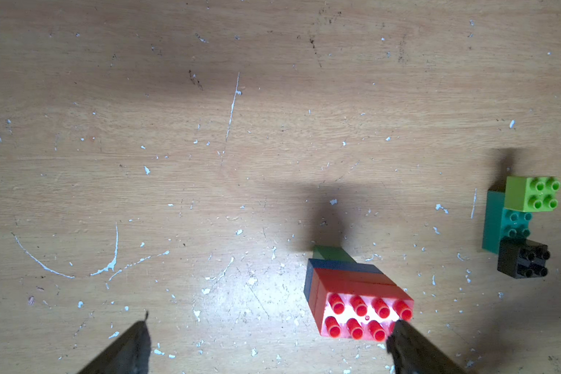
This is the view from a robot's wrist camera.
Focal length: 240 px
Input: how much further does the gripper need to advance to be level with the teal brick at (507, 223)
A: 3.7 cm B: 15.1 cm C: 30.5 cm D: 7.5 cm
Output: B
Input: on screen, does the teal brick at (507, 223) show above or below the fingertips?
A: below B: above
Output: B
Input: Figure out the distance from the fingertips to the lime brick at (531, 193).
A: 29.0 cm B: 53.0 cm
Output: A
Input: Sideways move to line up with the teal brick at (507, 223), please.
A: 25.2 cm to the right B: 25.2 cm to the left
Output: A
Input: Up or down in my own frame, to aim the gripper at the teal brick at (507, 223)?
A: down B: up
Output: A
